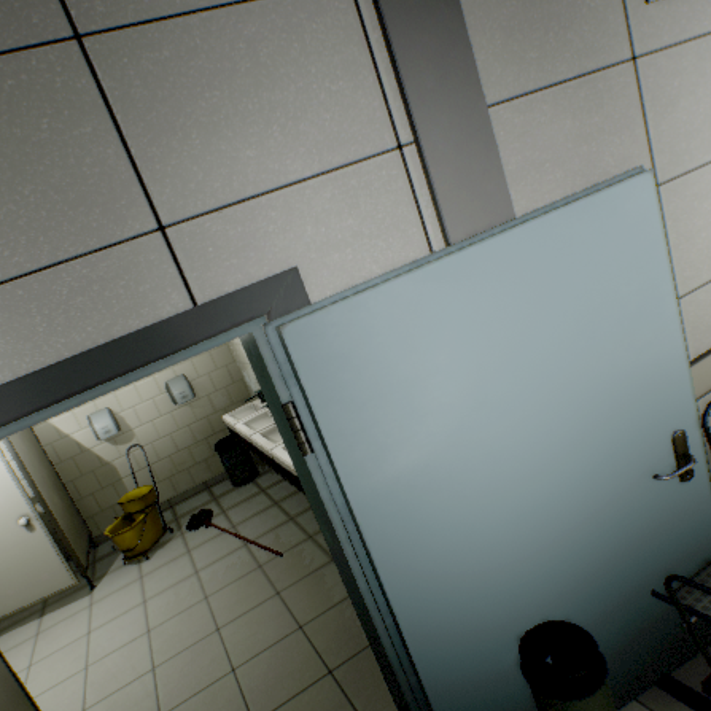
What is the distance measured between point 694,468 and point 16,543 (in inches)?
204

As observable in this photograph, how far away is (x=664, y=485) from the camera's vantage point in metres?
2.08

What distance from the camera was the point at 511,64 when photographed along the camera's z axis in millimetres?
1925

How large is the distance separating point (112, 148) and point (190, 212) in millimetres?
244

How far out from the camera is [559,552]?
1.92m

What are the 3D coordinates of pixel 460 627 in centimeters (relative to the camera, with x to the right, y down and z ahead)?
(37, 98, 178)

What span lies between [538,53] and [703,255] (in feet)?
3.87

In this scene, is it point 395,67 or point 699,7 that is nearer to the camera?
point 395,67

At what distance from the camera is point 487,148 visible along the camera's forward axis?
186 cm

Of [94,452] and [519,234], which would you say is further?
[94,452]

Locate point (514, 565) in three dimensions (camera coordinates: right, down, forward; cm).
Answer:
(57, 77, 184)

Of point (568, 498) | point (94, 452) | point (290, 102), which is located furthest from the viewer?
point (94, 452)

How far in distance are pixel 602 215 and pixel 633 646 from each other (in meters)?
1.72

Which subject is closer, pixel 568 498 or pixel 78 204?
pixel 78 204

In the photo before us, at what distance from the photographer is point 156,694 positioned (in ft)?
9.94

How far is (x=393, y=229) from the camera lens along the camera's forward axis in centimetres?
174

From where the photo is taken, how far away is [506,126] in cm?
193

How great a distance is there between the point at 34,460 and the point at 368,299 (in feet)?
15.9

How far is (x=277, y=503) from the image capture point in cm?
522

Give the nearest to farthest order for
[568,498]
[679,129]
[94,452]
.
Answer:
[568,498] → [679,129] → [94,452]

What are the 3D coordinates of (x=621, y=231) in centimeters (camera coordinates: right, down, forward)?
(91, -42, 190)

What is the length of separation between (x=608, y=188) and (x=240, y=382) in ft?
17.4

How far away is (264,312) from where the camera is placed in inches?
60.0
